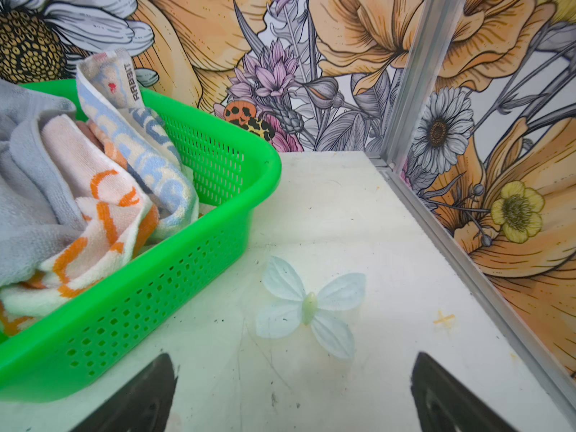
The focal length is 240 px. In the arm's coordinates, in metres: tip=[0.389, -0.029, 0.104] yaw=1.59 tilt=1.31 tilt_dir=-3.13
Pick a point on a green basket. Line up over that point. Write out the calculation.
Green basket: at (58, 372)
Spot straight below the gripper: (284, 427)
Gap right in the image ≈ -0.127 m
Gap up in the image ≈ 0.014 m
Image right, in the arm's axes = (cos(yaw), sin(yaw)) = (cos(1.59), sin(1.59)) = (-0.019, 1.000)
Image up, in the arm's axes = (-sin(yaw), cos(yaw)) = (-1.000, -0.019)
Move = gap right · image right + gap up · image up = -0.127 · (-0.019, 1.000) + 0.014 · (-1.000, -0.019) = (-0.012, -0.127) m
New position = tip + move = (0.389, -0.029) + (-0.012, -0.127) = (0.377, -0.156) m
Length of the move = √((-0.012)² + (-0.127)²) = 0.128 m
Lined up before the move (within 0.02 m)? 0.128 ≥ 0.02, so no
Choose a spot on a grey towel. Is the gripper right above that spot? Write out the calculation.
Grey towel: at (17, 215)
Spot straight below the gripper: (284, 427)
Gap right in the image ≈ -0.177 m
Gap up in the image ≈ 0.088 m
Image right, in the arm's axes = (cos(yaw), sin(yaw)) = (cos(1.59), sin(1.59)) = (-0.019, 1.000)
Image up, in the arm's axes = (-sin(yaw), cos(yaw)) = (-1.000, -0.019)
Move = gap right · image right + gap up · image up = -0.177 · (-0.019, 1.000) + 0.088 · (-1.000, -0.019) = (-0.085, -0.179) m
New position = tip + move = (0.389, -0.029) + (-0.085, -0.179) = (0.304, -0.208) m
Length of the move = √((-0.085)² + (-0.179)²) = 0.198 m
Lined up (within 0.02 m)? 0.198 ≥ 0.02, so no
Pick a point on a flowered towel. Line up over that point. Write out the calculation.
Flowered towel: at (135, 135)
Spot straight below the gripper: (284, 427)
Gap right in the image ≈ -0.149 m
Gap up in the image ≈ 0.194 m
Image right, in the arm's axes = (cos(yaw), sin(yaw)) = (cos(1.59), sin(1.59)) = (-0.019, 1.000)
Image up, in the arm's axes = (-sin(yaw), cos(yaw)) = (-1.000, -0.019)
Move = gap right · image right + gap up · image up = -0.149 · (-0.019, 1.000) + 0.194 · (-1.000, -0.019) = (-0.191, -0.153) m
New position = tip + move = (0.389, -0.029) + (-0.191, -0.153) = (0.198, -0.182) m
Length of the move = √((-0.191)² + (-0.153)²) = 0.245 m
Lined up before the move (within 0.02 m)? 0.245 ≥ 0.02, so no
